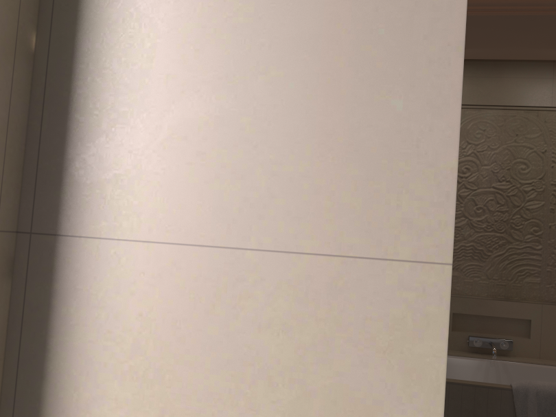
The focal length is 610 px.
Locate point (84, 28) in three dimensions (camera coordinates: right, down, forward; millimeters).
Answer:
(-219, -204, 699)

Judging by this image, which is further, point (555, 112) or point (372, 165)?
point (555, 112)

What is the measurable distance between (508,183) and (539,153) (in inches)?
11.4

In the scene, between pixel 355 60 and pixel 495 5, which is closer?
pixel 355 60

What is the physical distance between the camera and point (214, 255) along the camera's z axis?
646 millimetres

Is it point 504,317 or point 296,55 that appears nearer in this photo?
point 296,55

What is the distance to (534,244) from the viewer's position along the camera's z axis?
4.03 meters

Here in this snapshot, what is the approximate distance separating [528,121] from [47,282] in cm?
399

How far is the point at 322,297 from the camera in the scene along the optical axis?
0.62 metres

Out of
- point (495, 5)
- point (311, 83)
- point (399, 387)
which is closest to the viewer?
point (399, 387)

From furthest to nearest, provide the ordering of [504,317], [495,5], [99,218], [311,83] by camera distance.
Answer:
1. [504,317]
2. [495,5]
3. [99,218]
4. [311,83]

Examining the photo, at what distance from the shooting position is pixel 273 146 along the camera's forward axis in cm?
64

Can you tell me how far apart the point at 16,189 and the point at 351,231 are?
1.24 ft

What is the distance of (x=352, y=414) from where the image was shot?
0.60m

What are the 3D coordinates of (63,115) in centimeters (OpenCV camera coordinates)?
(-24, -10, 70)

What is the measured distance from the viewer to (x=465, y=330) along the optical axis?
4098 millimetres

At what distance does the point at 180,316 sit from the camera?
25.6 inches

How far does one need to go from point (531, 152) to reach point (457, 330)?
131 centimetres

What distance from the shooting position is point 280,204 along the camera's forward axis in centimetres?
63

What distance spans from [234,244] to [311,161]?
12 centimetres

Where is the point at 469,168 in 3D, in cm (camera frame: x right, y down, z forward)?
(132, -27, 415)

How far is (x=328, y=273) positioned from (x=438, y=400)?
16 cm

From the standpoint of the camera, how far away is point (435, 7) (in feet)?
2.01
